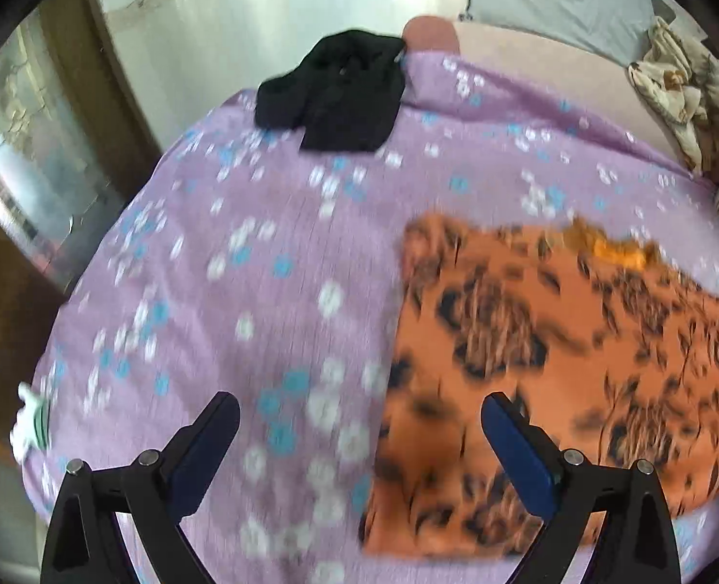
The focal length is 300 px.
The camera is separated from pixel <340, 381> by 196 millimetres.
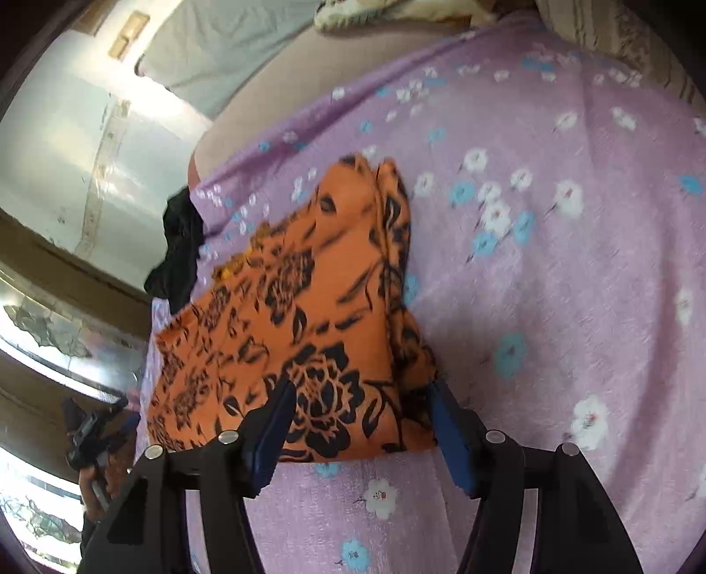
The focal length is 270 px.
The camera is separated from pixel <431, 334> by 157 millimetres.
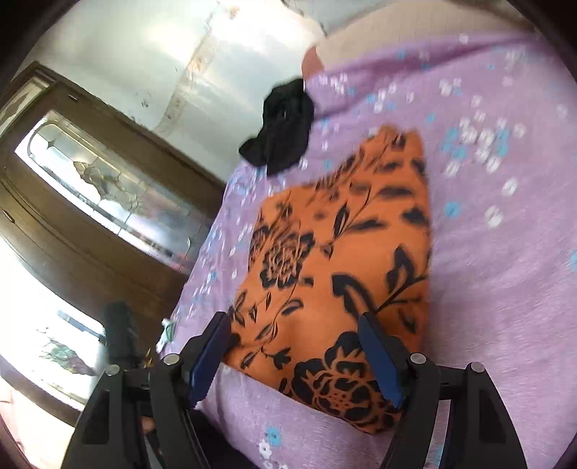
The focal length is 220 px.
The camera is separated from pixel <431, 216> by 185 millimetres.
